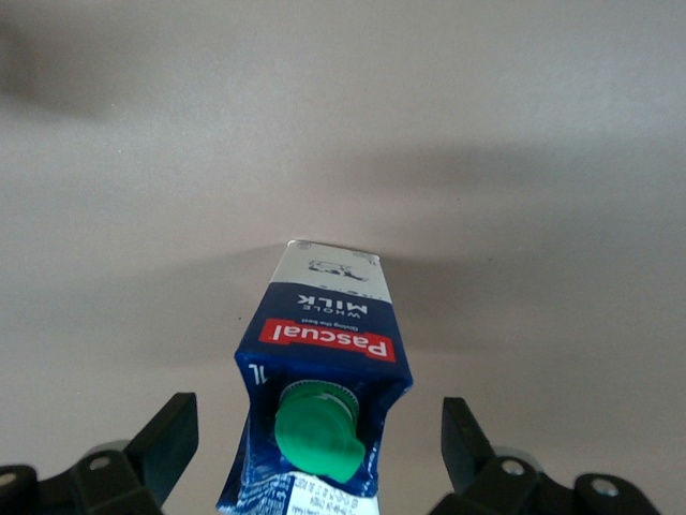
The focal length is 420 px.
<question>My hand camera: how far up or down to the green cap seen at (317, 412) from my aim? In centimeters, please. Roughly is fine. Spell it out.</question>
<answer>up one centimetre</answer>
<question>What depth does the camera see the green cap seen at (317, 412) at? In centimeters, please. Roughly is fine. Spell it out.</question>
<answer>fifteen centimetres</answer>
